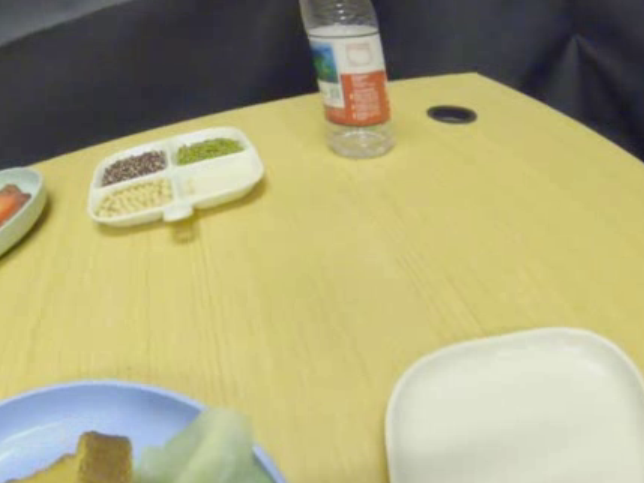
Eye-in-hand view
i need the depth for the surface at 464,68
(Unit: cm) About 81.1cm from the camera.
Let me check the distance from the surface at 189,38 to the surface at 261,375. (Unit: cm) roughly 62.2cm
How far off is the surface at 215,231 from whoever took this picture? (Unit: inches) Somewhere near 15.0in.
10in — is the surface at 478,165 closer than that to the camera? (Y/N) N
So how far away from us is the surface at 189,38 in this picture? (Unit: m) About 0.666m.
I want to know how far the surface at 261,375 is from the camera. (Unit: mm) Somewhere near 249mm.
